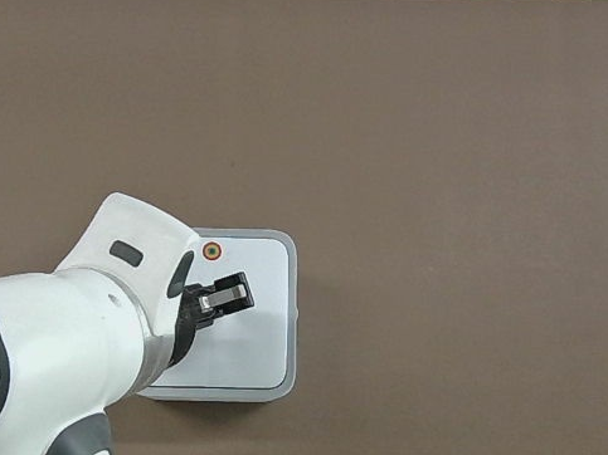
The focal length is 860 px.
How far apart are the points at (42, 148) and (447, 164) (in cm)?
42.4
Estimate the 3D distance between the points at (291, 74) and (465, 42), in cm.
19.1
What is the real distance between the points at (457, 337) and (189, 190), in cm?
31.6
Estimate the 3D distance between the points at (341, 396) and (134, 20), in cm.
45.8
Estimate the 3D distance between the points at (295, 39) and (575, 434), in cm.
50.4
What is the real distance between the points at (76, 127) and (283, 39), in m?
0.241
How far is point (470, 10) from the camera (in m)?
0.931
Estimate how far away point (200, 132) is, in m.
0.906
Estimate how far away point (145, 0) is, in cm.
92.9
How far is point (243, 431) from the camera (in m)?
0.864
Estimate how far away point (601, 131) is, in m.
0.916
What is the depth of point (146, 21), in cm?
92.5
